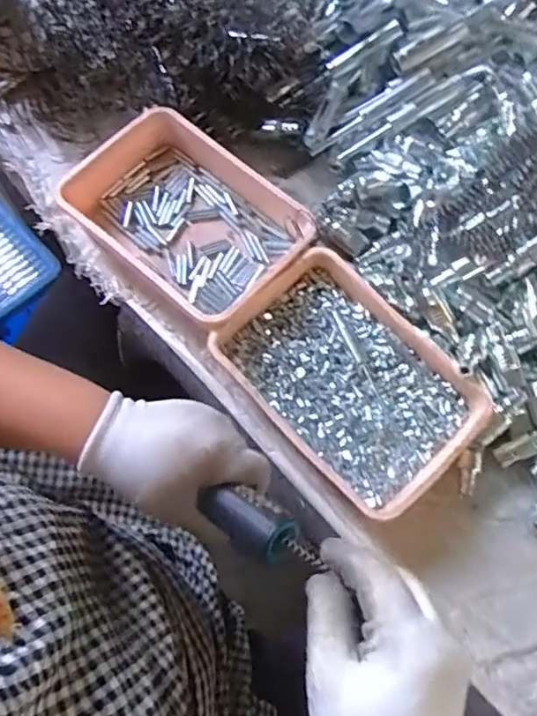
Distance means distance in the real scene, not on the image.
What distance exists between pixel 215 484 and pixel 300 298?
0.635 feet

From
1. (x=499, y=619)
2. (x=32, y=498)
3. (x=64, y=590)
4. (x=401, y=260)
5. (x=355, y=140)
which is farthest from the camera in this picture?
(x=355, y=140)

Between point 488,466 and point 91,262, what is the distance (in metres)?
0.39

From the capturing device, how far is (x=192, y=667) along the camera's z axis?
498mm

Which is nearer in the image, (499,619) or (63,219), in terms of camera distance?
(499,619)

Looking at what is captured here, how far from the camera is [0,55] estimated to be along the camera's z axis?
59.6 cm

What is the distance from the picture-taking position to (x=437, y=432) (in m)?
0.48

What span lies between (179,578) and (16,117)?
0.47 meters

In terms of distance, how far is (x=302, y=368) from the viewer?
50.1cm

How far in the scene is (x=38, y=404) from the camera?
423 millimetres

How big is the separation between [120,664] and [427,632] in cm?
16.5

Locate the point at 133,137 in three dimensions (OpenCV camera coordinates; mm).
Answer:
(-125, -203, 550)

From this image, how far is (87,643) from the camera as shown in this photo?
0.32m

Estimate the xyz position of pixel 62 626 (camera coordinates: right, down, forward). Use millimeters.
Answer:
(-103, 134, 299)

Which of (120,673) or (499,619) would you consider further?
(499,619)

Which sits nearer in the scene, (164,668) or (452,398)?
(164,668)

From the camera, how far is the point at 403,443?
0.48 meters

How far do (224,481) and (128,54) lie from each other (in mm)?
410

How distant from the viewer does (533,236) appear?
477 mm

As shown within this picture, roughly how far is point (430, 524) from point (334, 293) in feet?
0.67

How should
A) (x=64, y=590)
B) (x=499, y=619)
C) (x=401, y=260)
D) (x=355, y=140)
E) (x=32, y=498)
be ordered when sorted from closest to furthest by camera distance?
(x=64, y=590) → (x=32, y=498) → (x=499, y=619) → (x=401, y=260) → (x=355, y=140)

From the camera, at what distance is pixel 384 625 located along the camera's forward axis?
0.970 ft

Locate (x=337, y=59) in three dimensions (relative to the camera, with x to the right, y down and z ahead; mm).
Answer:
(67, -290, 577)
